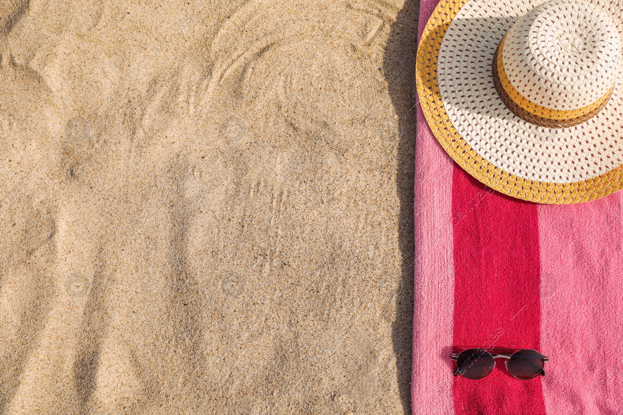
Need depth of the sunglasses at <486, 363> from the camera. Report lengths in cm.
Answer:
65.6
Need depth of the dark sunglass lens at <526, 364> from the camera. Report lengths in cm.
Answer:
65.2
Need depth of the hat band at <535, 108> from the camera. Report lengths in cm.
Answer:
61.1
